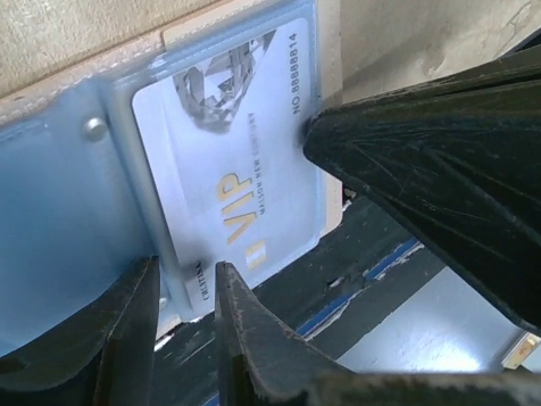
Operator: What is the depth gap between the gripper fingertips and the white credit card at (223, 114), along the approach direction only? Reply in plain English.
Robot: 2.2 centimetres more.
Operator: In which direction and by how much should the end effector translate sideways to align with the white credit card? Reply in plain English.
Robot: Around 1.1 centimetres to the right.
